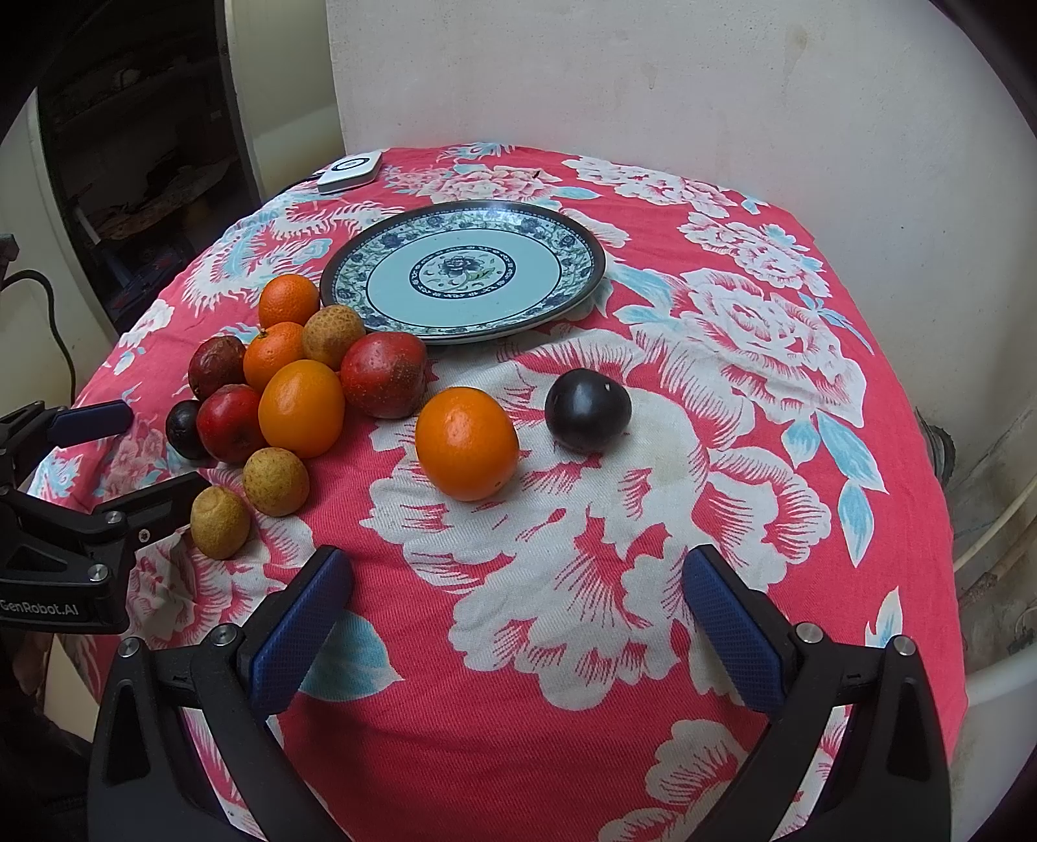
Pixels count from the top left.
Looking at the red floral tablecloth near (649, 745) and the red fruit near (384, 374), the camera sits closer to the red floral tablecloth.
The direct distance between the single orange near (467, 444) and the oval orange fruit near (302, 409) works out to 6.0 centimeters.
Along the camera's viewing axis, the single orange is 10.7 centimeters out.
The camera is separated from the patterned plate by 18.7 centimeters.
The dark plum lies at roughly 12.2 centimeters from the camera.
